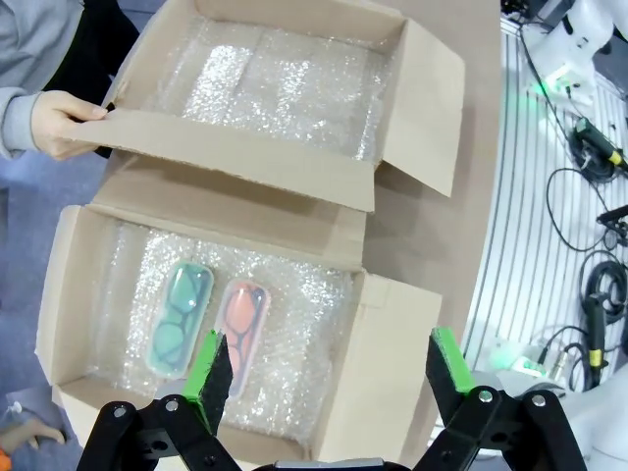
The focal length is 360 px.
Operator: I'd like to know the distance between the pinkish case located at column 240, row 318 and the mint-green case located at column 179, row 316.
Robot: 8.4 centimetres
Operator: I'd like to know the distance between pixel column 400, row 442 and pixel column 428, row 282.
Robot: 22.3 centimetres
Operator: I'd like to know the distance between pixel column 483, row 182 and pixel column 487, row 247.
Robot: 18.2 centimetres
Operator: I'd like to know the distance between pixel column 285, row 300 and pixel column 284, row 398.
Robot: 13.5 centimetres
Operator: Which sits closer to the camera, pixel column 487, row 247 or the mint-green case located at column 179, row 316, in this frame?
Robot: the mint-green case located at column 179, row 316
